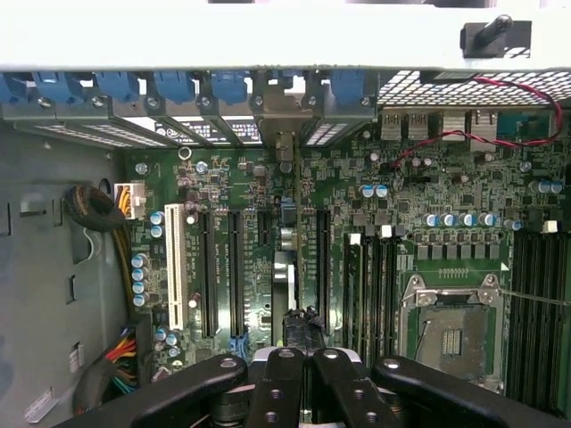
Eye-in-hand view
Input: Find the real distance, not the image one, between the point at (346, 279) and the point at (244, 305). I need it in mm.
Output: ~76 mm
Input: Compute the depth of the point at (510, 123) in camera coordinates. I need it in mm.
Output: ~237 mm
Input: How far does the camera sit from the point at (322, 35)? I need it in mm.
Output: ~92 mm
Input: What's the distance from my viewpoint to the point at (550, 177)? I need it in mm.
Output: ~250 mm
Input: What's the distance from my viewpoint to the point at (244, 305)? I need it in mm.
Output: ~252 mm
